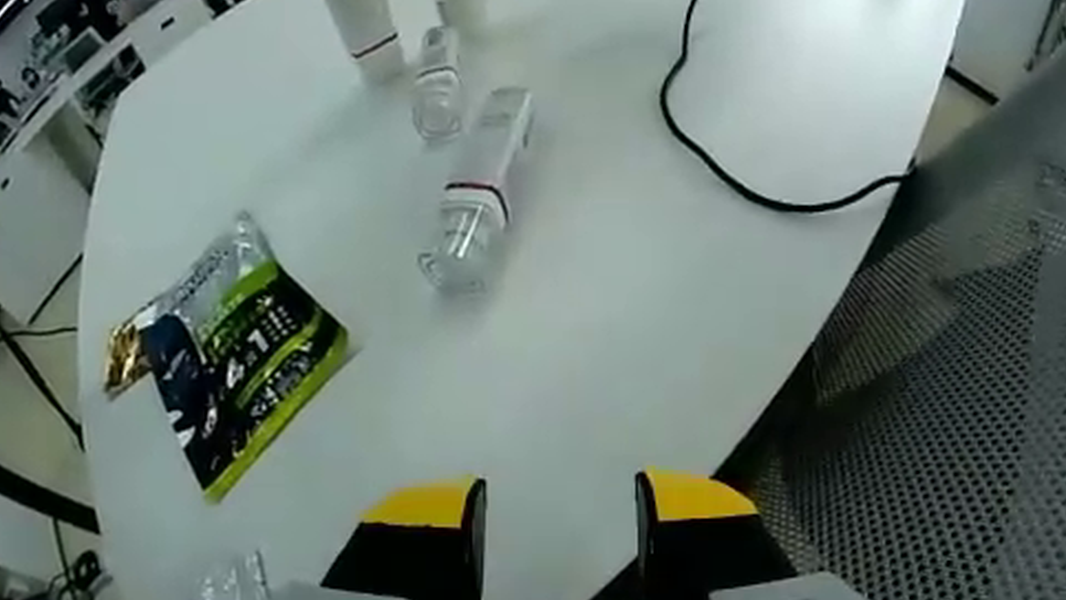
Suppose a robot must pull the green packet at column 239, row 345, not push it, so it ends up further off-centre in the image. Which side of the green packet at column 239, row 345 should the gripper hold, left or right?
A) right B) left
B) left

If each object's y is its pixel distance from the top edge of the image, which is nearer zero, the green packet at column 239, row 345 or the bottle at column 475, row 215?
A) the green packet B) the bottle
B) the bottle

Ranked by vertical place in the image, with rank 1 nearest the top edge, which of the green packet at column 239, row 345 or the bottle at column 475, row 215 has the higher-numbered rank?
A) the green packet B) the bottle
A) the green packet

